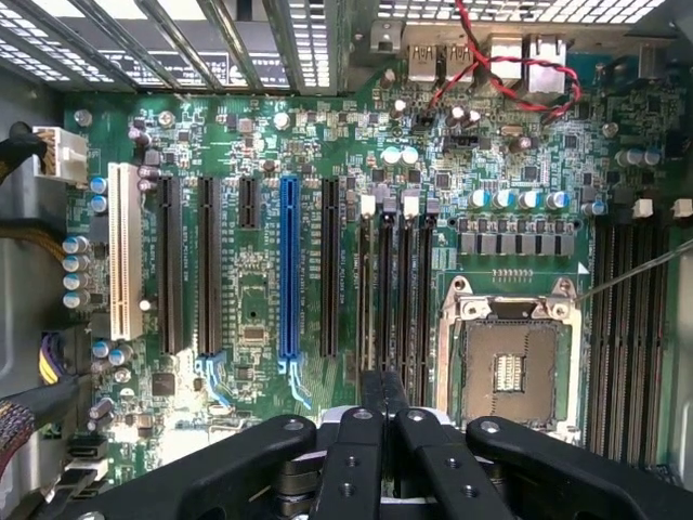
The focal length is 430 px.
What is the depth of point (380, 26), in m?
0.182
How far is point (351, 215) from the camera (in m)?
0.218
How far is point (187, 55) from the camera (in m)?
0.173
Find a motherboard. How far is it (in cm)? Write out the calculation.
Location: (285, 246)
Edges: (71, 288), (612, 242)
Size in pixels = √((612 − 71)² + (288 − 242)²) = 543 px
Physical size ≈ 27.4 cm
Distance = focal length × physical size / size in pixels = 430 × 27.4 / 543 = 21.7 cm
